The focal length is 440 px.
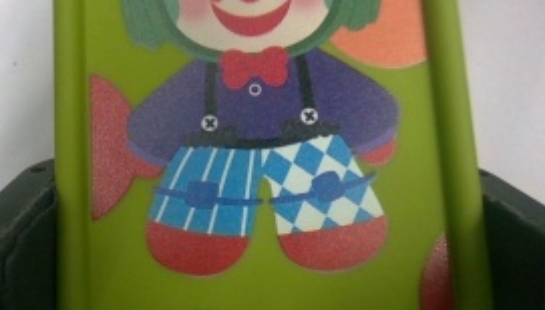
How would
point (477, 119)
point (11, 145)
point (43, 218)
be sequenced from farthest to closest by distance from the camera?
point (477, 119), point (11, 145), point (43, 218)

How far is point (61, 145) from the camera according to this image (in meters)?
0.072

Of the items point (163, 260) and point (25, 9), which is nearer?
point (163, 260)

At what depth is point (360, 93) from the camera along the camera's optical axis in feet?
0.258

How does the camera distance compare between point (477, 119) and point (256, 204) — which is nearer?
point (256, 204)

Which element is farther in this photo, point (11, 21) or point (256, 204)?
point (11, 21)

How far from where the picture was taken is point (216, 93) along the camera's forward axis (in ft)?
0.250

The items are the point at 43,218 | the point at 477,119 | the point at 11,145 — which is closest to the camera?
the point at 43,218

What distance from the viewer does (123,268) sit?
0.233 feet

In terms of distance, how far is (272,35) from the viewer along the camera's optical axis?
7.8 centimetres

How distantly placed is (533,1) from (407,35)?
0.150 m

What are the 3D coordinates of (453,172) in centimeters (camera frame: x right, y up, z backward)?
(3.0, -0.3, -7.8)

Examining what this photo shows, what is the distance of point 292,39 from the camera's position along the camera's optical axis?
0.258 feet

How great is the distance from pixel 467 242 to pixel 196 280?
4.5 centimetres

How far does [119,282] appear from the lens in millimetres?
71

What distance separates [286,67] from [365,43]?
0.048 ft

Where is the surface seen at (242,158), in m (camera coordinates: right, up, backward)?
(-0.005, -0.001, -0.075)

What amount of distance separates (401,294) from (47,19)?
0.530 feet

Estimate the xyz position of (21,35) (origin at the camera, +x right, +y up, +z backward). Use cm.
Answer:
(-9.9, 4.7, -16.0)

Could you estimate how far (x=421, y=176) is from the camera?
3.07 inches

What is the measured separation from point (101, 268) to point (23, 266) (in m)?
0.013

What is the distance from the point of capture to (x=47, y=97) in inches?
6.08

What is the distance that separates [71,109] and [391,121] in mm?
56
